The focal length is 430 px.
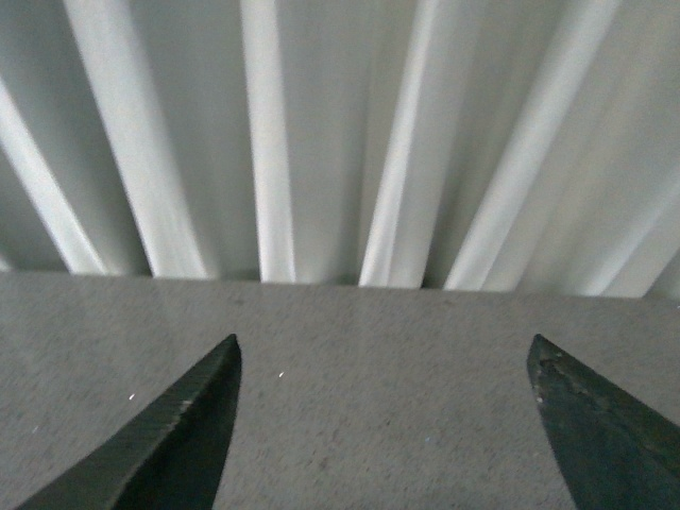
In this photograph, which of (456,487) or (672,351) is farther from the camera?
(672,351)

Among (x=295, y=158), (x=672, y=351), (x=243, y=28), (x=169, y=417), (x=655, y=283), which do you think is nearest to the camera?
(x=169, y=417)

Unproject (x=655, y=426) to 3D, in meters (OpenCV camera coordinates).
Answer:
(0.052, 0.027, 0.069)

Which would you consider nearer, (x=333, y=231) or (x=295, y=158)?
(x=295, y=158)

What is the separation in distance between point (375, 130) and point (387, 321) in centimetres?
23.7

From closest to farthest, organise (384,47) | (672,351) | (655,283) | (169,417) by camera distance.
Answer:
(169,417) < (384,47) < (672,351) < (655,283)

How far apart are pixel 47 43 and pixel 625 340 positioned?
2.415 ft

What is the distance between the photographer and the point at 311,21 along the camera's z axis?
377 millimetres

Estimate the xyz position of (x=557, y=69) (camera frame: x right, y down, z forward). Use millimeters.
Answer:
(192, -169, 371)

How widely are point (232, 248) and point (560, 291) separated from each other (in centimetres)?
47.7

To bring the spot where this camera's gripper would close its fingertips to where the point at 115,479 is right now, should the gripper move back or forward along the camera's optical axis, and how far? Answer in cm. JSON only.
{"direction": "back", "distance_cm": 4.3}

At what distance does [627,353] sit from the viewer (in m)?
0.521

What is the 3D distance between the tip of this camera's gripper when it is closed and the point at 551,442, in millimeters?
42

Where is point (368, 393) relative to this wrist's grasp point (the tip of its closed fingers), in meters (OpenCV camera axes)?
(0.022, 0.122, 0.359)

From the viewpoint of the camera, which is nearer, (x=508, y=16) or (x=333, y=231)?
(x=508, y=16)

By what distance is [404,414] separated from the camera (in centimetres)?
44.3

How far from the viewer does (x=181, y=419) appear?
70 millimetres

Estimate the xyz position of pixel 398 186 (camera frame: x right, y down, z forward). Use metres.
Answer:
(0.066, -0.083, 0.471)

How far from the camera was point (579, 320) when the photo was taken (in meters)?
0.561

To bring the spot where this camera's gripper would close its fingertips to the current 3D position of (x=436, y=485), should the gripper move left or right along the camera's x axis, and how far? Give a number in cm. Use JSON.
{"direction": "right", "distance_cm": 8.0}

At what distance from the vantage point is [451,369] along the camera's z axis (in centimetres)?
49.1

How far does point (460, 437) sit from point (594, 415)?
388 mm

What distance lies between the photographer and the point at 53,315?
0.535 m

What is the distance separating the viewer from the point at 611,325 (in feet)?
1.827

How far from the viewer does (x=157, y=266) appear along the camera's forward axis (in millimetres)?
582

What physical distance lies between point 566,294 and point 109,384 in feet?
1.968

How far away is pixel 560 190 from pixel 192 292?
0.478 m
